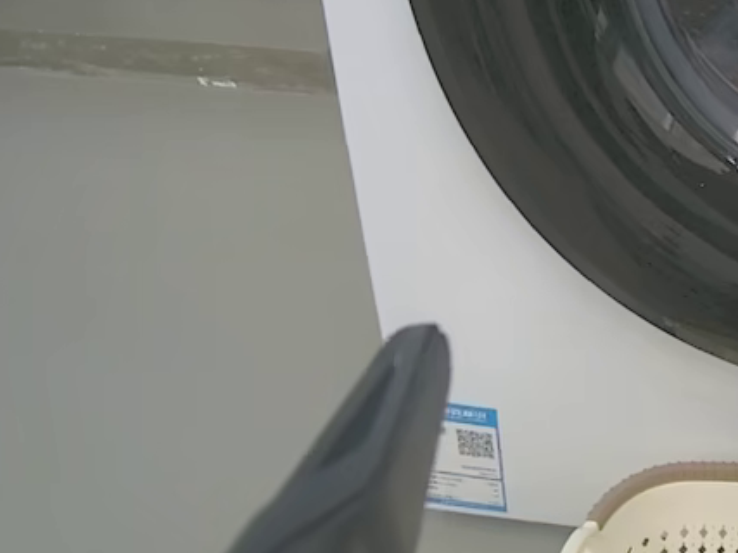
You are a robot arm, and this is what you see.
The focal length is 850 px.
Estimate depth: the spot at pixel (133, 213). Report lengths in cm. I'd say 109.3 cm.
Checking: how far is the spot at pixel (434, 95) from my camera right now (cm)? Maybe 43.0 cm.
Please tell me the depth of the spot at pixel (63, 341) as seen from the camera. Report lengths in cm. Estimated at 91.2 cm.
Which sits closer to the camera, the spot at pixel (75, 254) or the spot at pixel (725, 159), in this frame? The nearer one is the spot at pixel (725, 159).
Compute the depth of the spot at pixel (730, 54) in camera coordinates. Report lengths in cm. Roughly 37.7 cm.
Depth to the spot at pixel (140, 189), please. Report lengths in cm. 114.2 cm from the camera.
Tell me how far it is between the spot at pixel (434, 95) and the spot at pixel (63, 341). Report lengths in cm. Somewhere around 58.9 cm.
